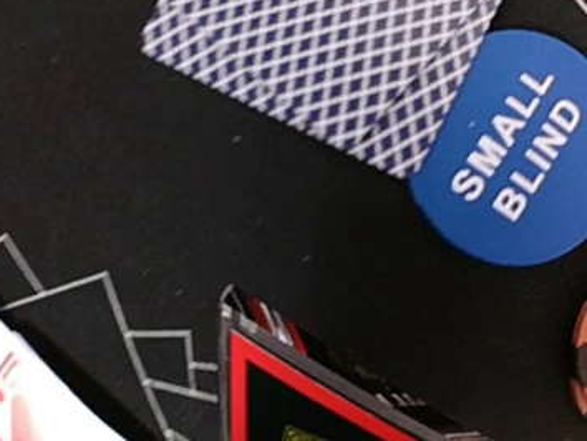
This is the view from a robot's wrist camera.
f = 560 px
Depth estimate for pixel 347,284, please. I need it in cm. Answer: 11.3 centimetres
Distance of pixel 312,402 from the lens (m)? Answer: 0.083 metres
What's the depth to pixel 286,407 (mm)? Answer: 84 millimetres
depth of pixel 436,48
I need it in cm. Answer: 10.4 centimetres
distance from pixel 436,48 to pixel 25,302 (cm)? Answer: 10.3 centimetres
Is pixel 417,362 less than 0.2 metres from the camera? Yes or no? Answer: yes
